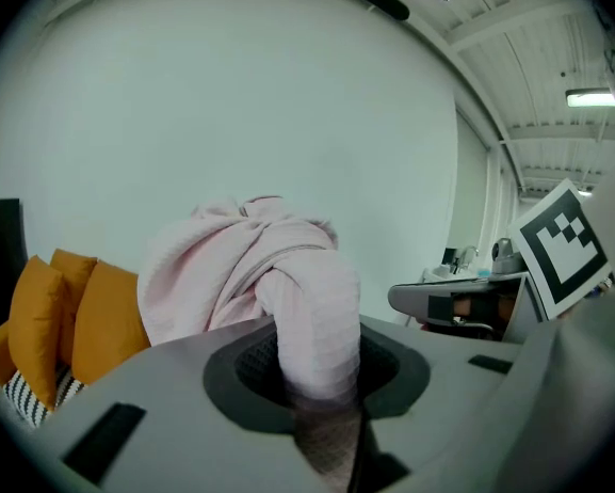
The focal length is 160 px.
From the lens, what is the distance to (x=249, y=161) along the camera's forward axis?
55.0 cm

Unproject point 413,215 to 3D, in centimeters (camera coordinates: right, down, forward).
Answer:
(66.0, -19.0, 88.4)

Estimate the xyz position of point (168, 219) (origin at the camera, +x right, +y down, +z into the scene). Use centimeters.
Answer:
(-53.8, -9.7, 50.9)

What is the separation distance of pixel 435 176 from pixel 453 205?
393 millimetres

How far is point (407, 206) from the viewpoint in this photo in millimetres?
853

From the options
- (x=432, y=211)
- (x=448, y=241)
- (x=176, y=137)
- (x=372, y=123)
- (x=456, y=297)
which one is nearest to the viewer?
(x=456, y=297)

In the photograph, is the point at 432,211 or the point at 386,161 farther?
the point at 432,211

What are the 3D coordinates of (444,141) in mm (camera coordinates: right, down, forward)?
(1046, -784, 842)

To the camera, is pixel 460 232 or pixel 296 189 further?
pixel 460 232

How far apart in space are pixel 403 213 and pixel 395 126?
512 millimetres

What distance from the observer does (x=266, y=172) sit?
582 millimetres

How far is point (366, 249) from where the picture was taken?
32.53 inches

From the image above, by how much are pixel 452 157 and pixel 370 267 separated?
1.16 m

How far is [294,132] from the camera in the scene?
0.57 meters

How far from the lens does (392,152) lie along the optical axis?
72.7 centimetres

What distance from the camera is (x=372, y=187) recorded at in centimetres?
74.3

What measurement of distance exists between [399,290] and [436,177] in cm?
121.0

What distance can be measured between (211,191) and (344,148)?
0.60 m

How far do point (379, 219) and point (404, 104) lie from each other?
752 mm

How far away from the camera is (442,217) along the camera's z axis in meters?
1.01

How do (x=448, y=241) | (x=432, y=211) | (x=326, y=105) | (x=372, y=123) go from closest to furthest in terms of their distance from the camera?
(x=326, y=105) < (x=372, y=123) < (x=432, y=211) < (x=448, y=241)

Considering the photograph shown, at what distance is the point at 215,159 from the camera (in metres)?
0.51

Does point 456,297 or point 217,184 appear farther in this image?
point 217,184
